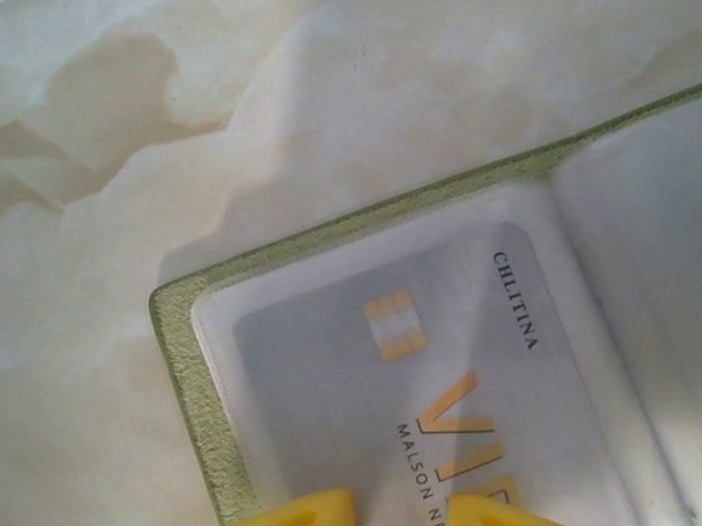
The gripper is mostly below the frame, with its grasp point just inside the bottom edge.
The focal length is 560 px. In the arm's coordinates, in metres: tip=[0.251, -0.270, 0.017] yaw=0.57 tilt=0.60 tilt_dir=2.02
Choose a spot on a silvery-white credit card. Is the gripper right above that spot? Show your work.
Silvery-white credit card: pixel (393, 368)
Going straight down, the gripper lands at: (399, 519)
Error right in the picture ≈ 0.000 m
Error up in the picture ≈ 0.025 m
Picture right, in the arm's axes = (cos(yaw), sin(yaw)) = (cos(0.57), sin(0.57)) = (0.842, 0.540)
Picture up, in the arm's axes = (-sin(yaw), cos(yaw)) = (-0.540, 0.842)
Move = error right × picture right + error up × picture up = 0.000 × (0.842, 0.540) + 0.025 × (-0.540, 0.842) = (-0.014, 0.021) m
Goal = tip + move = (0.251, -0.270) + (-0.014, 0.021) = (0.237, -0.249) m
Length of the move = √((-0.014)² + 0.021²) = 0.025 m
Lined up (within 0.02 m)? 0.025 ≥ 0.02, so no
